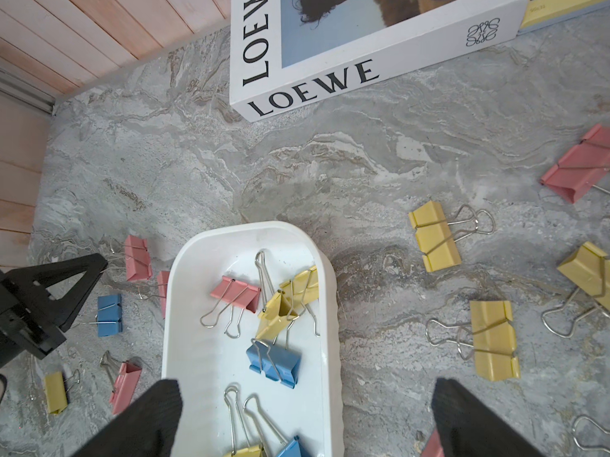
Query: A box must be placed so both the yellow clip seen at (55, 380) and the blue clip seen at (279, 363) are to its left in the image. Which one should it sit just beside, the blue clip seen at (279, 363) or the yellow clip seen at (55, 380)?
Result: the blue clip
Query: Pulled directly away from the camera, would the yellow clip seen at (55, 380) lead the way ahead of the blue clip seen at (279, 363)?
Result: yes
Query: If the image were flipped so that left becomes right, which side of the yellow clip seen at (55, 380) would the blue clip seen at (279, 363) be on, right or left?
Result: left
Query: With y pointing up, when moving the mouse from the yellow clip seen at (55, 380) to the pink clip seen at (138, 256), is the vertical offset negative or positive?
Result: positive
